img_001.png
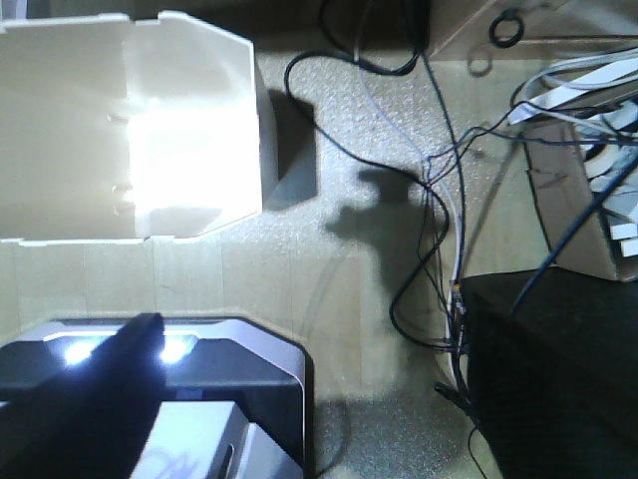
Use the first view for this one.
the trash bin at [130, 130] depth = 0.75 m
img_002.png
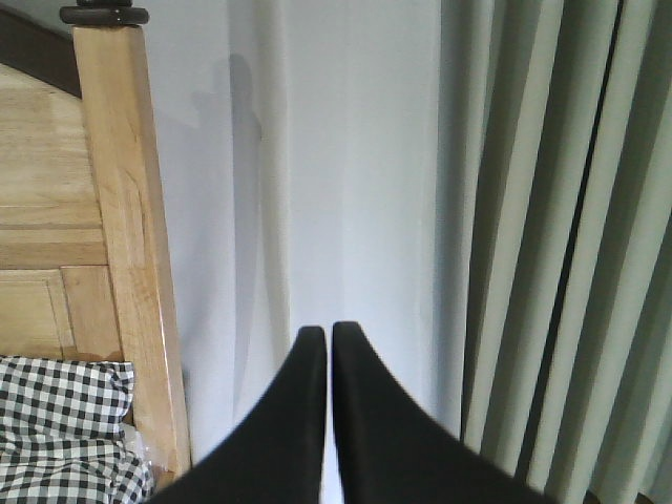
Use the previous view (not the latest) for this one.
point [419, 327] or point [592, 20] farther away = point [419, 327]
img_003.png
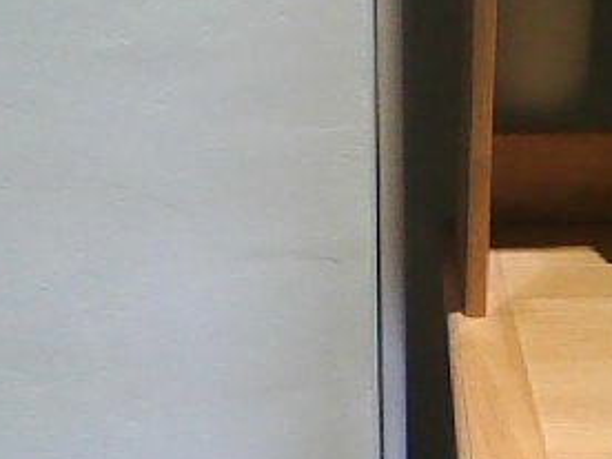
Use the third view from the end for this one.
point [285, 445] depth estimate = 0.75 m
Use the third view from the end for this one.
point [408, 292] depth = 0.89 m
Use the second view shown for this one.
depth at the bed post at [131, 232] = 0.66 m
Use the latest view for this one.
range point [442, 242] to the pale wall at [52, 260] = 0.31 m
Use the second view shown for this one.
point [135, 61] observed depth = 0.60 m
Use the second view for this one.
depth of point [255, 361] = 0.85 m
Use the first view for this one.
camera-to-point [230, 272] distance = 0.89 m
